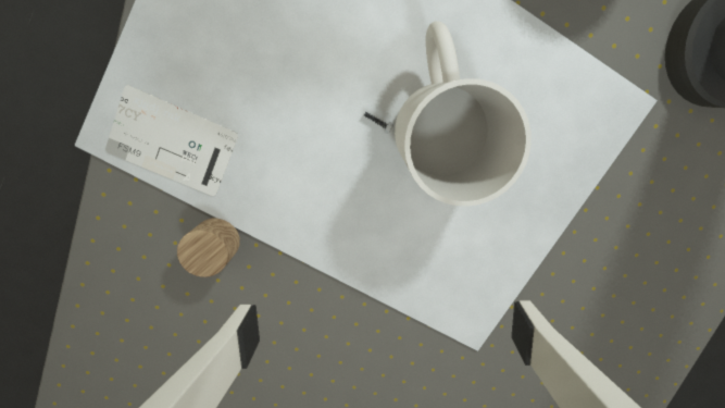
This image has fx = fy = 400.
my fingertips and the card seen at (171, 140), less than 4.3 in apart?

No

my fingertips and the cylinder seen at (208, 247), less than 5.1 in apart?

No

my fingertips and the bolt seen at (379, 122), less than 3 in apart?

No

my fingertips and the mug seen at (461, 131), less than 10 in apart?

Yes

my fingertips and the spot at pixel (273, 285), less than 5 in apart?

No

